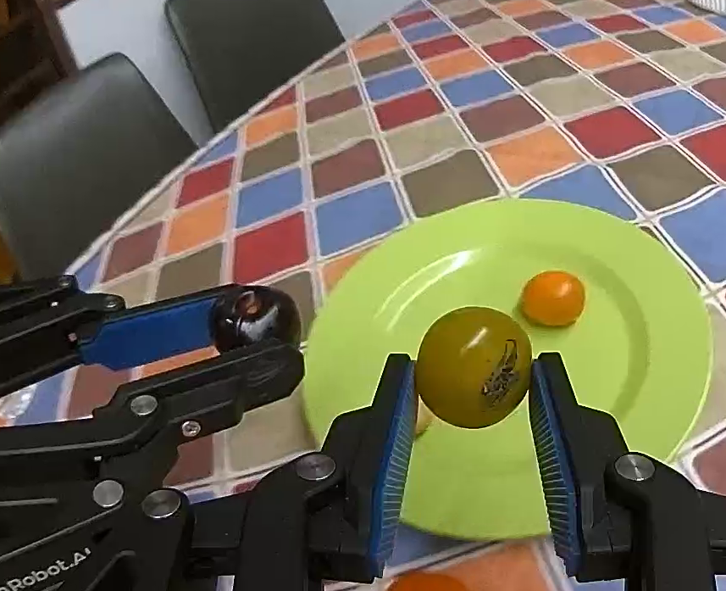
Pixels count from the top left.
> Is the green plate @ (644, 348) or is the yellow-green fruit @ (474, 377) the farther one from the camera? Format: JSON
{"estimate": "green plate"}
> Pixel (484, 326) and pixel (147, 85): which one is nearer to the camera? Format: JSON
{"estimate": "pixel (484, 326)"}
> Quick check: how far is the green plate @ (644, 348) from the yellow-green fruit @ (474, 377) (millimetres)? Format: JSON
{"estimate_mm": 174}
